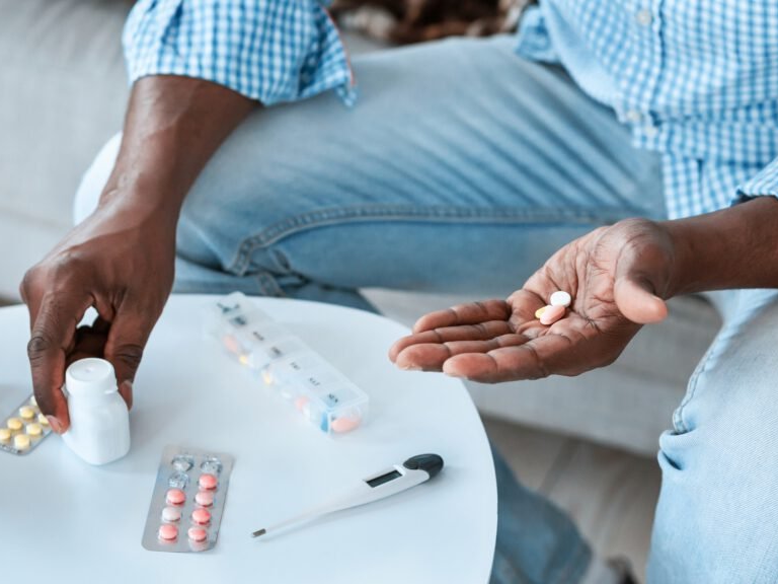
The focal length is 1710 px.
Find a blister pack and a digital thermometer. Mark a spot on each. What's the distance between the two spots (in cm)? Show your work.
Blister pack: at (187, 500), depth ≈ 103.1 cm
Digital thermometer: at (371, 490), depth ≈ 103.3 cm
Difference in the image plane ≈ 11.1 cm
Depth difference = 103.3 − 103.1 = 0.2 cm
Straight-line distance = √(difference in the image plane² + depth difference²) = √(11.1² + 0.2²) = 11.1 cm
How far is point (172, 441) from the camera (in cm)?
108.3
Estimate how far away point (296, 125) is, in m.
1.321
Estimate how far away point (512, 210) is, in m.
1.323
